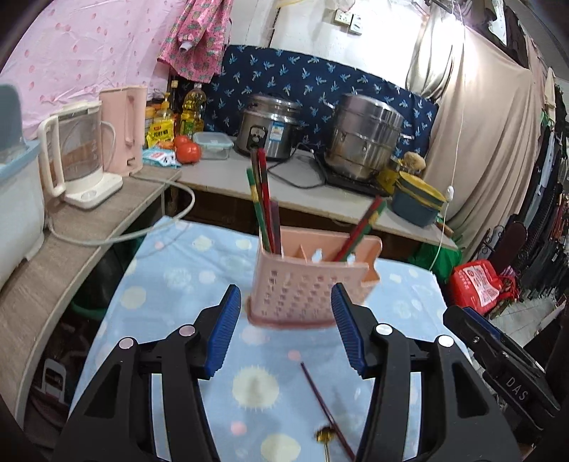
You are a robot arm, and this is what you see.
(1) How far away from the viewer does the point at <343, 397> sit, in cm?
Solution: 23.3 centimeters
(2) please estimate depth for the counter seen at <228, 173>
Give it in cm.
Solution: 68.0 centimeters
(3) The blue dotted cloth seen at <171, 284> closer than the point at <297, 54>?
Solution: Yes
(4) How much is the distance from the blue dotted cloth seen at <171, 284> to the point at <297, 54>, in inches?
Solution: 42.6 inches
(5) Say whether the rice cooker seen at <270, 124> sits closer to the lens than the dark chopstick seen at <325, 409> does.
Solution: No
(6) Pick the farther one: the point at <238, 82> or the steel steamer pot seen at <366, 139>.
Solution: The point at <238, 82>
